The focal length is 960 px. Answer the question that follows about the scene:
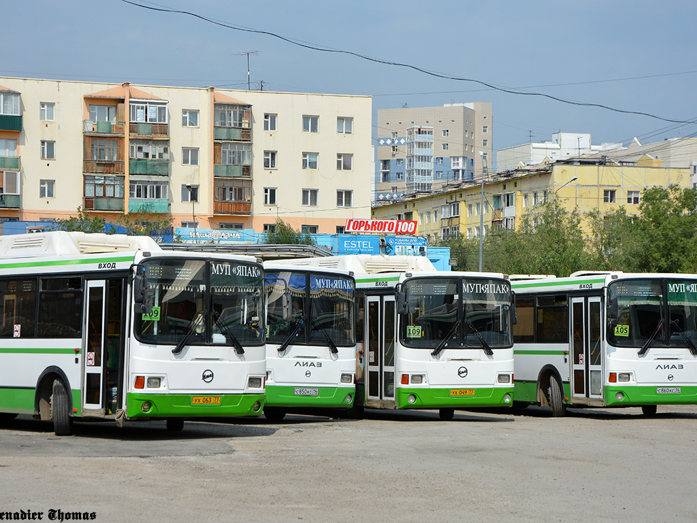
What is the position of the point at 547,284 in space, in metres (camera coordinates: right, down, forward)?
(4.21, 0.48, 20.41)

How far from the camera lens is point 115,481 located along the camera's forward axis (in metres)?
9.59

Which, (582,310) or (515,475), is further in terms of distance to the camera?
(582,310)

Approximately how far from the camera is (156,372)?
13.4 m

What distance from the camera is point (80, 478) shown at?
31.8 feet

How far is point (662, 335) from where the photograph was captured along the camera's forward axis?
18582 mm

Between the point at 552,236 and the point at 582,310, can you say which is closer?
the point at 582,310

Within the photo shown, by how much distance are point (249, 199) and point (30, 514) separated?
58971 millimetres

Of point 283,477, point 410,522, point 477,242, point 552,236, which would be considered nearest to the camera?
point 410,522

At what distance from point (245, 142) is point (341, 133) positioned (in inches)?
276

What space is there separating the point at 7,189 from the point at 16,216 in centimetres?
178

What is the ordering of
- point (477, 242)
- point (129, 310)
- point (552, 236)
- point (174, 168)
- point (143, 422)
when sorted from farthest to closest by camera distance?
point (477, 242)
point (174, 168)
point (552, 236)
point (143, 422)
point (129, 310)

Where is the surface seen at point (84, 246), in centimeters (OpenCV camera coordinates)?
(-415, -24, 1523)

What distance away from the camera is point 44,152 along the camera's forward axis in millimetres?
62508

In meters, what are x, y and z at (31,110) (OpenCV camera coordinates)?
(-20.37, -9.71, 62.11)

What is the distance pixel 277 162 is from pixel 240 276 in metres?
53.6

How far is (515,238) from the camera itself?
55.6 metres

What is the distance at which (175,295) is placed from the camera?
13.7 metres

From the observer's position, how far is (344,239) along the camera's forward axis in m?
61.4

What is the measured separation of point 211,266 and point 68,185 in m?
51.7

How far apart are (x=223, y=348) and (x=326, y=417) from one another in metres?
6.19

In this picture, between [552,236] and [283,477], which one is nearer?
[283,477]

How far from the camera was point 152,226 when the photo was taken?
5593 cm
